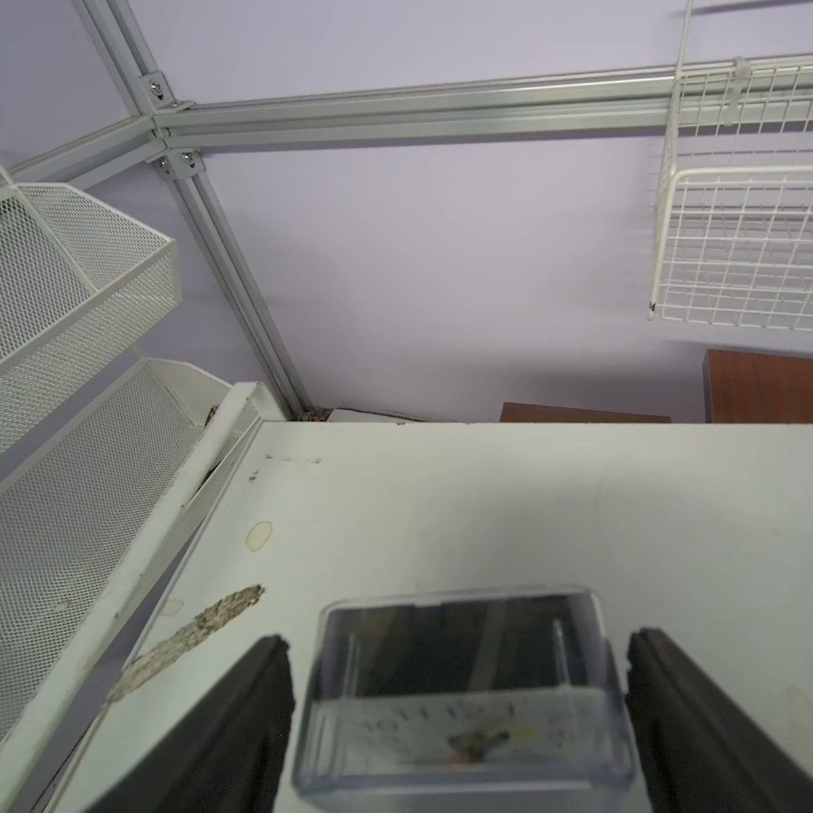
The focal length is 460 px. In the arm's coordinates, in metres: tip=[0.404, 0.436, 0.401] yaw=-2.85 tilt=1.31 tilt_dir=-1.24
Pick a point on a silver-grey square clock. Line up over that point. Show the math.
Silver-grey square clock: at (462, 675)
Going straight down, the gripper lands at: (459, 656)
Offset right in the picture ≈ 0.002 m
Offset up in the picture ≈ -0.007 m
Picture right, in the arm's axes = (cos(yaw), sin(yaw)) = (cos(-2.85), sin(-2.85)) = (-0.958, -0.287)
Picture up, in the arm's axes = (-sin(yaw), cos(yaw)) = (0.287, -0.958)
Move = offset right × picture right + offset up × picture up = 0.002 × (-0.958, -0.287) + (-0.007) × (0.287, -0.958) = (-0.004, 0.006) m
Target = tip + move = (0.404, 0.436) + (-0.004, 0.006) = (0.400, 0.442) m
Length of the move = √((-0.004)² + 0.006²) = 0.007 m
Lined up before the move (within 0.02 m)? 0.007 < 0.02, so yes
